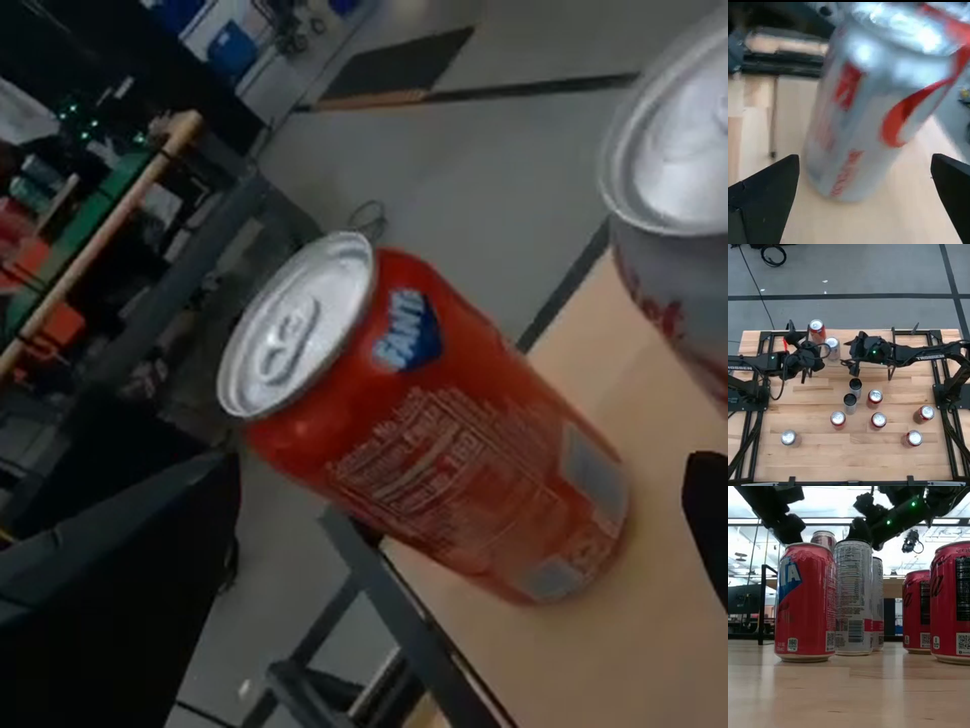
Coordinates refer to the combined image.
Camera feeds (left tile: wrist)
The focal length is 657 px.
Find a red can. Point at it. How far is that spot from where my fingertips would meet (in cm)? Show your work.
Where the fingertips would meet: at (470, 485), depth ≈ 11.0 cm
Red can: at (425, 446), depth ≈ 15.0 cm
Ahead = object depth − fingertip depth = 15.0 − 11.0 = 4.0 cm
Right of the fingertips ≈ -0.6 cm
Down from the fingertips ≈ -0.2 cm
Distance = √(ahead² + right² + down²) = √(4.0² + (-0.6)² + (-0.2)²) = 4.0 cm
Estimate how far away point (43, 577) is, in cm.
6.3
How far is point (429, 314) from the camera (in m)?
0.147
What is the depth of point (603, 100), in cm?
196.0
